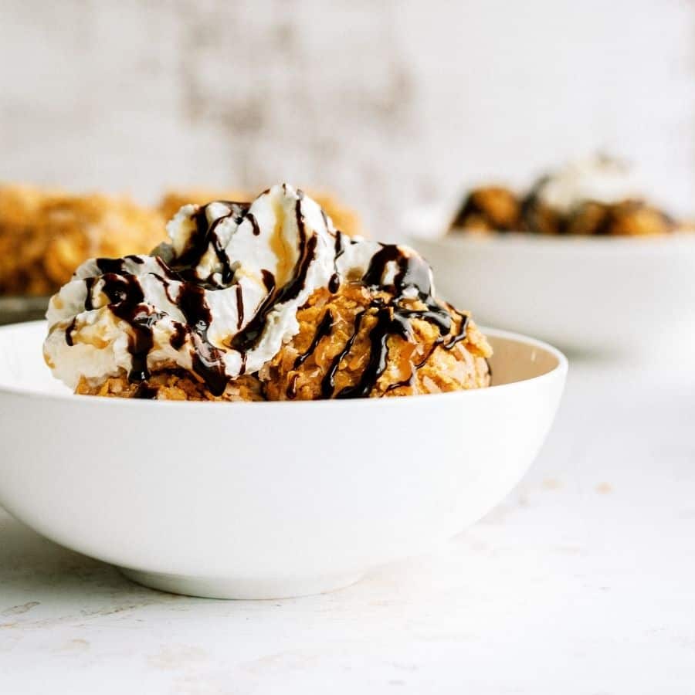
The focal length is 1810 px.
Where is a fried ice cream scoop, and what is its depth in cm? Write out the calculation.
Pixel: (262, 314)
Endpoints: (50, 310), (473, 325)
Size in pixels = √((473 − 50)² + (325 − 310)²) = 423 px
Actual size ≈ 10.9 cm
Depth = focal length × actual size / size in pixels = 1810 × 10.9 / 423 = 46.6 cm
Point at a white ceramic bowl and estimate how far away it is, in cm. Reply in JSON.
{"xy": [239, 465], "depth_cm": 41.6}
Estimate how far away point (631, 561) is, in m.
0.494
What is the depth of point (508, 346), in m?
0.508
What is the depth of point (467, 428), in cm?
42.6
